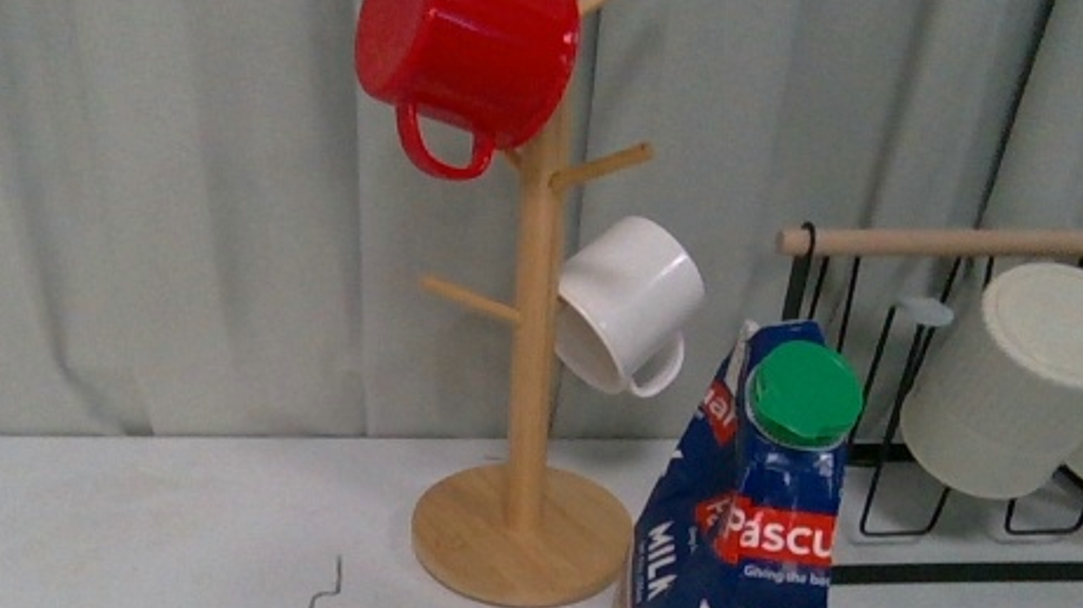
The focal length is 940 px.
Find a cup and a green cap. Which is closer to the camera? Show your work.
Cup: pixel (468, 34), depth: about 35.9 cm
Green cap: pixel (806, 395), depth: about 27.6 cm
Depths: 27.6 < 35.9
Closer to the camera: green cap
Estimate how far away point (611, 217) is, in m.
0.526
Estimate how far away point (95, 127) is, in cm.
49.6
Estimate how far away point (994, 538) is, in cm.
54.5
